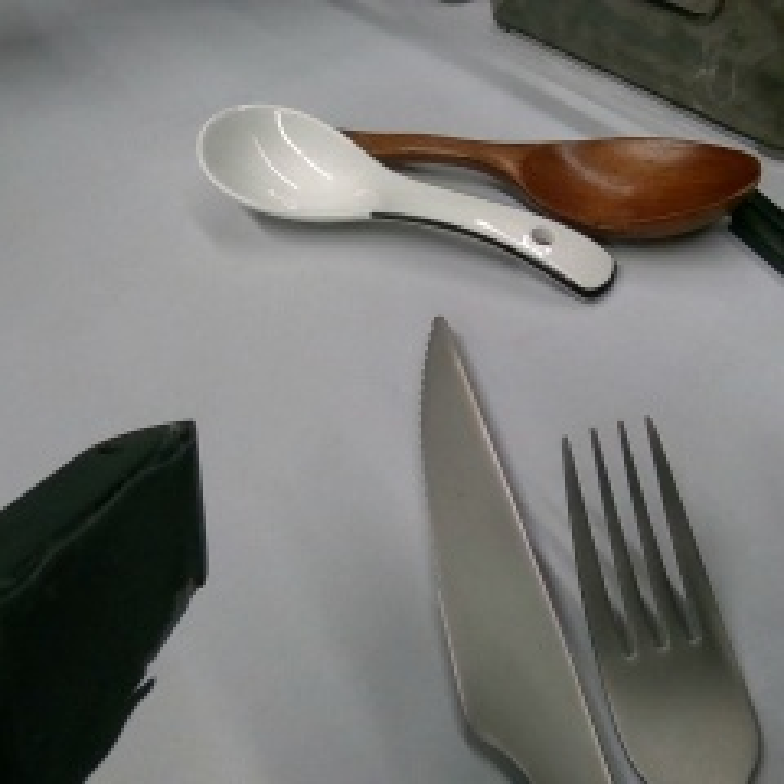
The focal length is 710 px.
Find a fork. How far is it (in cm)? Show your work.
Pixel: (664, 658)
Opposite edges: (591, 630), (709, 591)
Size in the image = sqrt((709 - 591)**2 + (630 - 591)**2) = 124 px
True size ~ 2.3 cm
Depth = focal length * true size / size in the image = 710 * 2.3 / 124 = 13.2 cm
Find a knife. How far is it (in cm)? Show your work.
Pixel: (521, 694)
Opposite edges: (438, 579), (528, 548)
Size in the image = sqrt((528 - 438)**2 + (579 - 548)**2) = 95 px
True size ~ 1.8 cm
Depth = focal length * true size / size in the image = 710 * 1.8 / 95 = 13.5 cm
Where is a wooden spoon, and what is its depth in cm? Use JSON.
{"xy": [635, 187], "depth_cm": 18.9}
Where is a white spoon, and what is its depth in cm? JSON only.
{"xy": [279, 158], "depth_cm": 22.2}
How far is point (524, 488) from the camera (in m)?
0.15
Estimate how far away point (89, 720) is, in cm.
6.5
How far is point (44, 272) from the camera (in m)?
0.22
